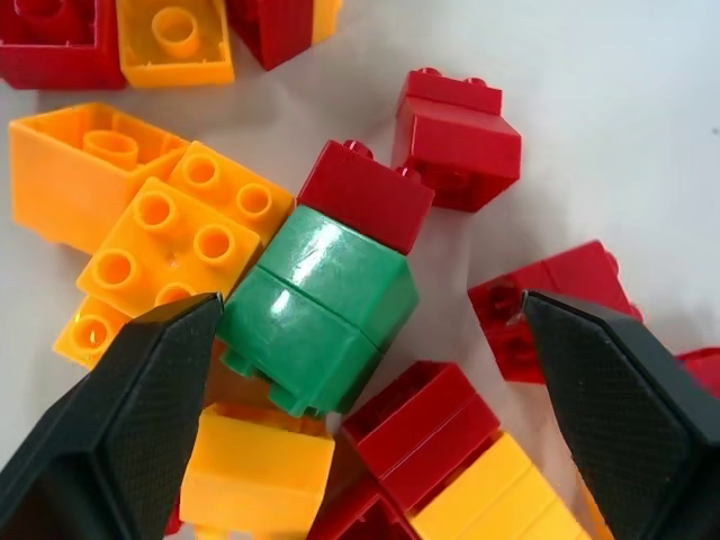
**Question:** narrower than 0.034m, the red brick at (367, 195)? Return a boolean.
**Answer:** true

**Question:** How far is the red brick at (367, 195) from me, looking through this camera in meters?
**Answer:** 0.104

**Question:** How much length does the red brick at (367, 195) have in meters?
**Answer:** 0.028

